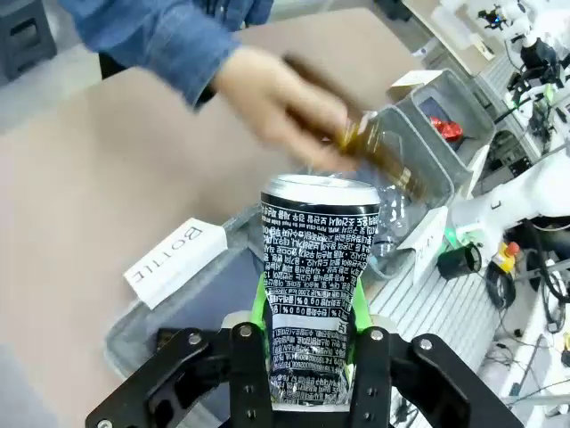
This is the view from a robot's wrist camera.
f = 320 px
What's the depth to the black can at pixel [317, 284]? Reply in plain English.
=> Roughly 4.6 in from the viewpoint.
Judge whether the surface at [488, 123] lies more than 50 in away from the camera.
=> no
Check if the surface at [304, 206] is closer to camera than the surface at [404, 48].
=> yes
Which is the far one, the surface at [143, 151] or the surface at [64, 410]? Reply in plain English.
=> It's the surface at [143, 151].
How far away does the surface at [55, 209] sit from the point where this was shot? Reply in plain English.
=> Its depth is about 16.2 in.
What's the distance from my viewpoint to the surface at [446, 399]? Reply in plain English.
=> I'd estimate 3.3 in.
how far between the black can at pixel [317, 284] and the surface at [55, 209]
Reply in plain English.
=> 19.1 in
